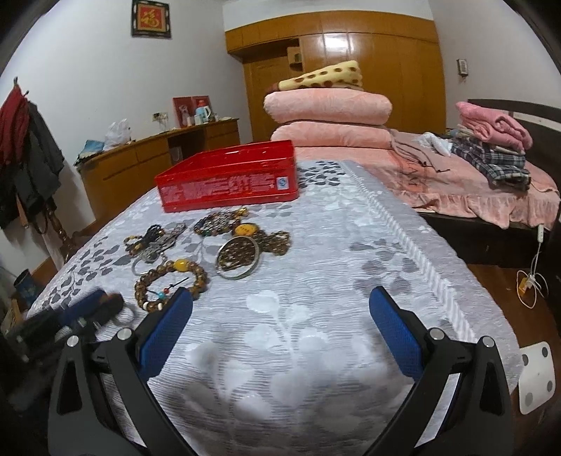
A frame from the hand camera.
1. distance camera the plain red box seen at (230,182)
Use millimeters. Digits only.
319
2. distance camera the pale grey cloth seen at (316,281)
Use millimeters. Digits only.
176
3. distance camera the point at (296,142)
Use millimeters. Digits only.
1026
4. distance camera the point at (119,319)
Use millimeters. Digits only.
129
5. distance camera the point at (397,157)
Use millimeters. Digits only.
812
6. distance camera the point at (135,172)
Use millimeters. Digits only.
1413
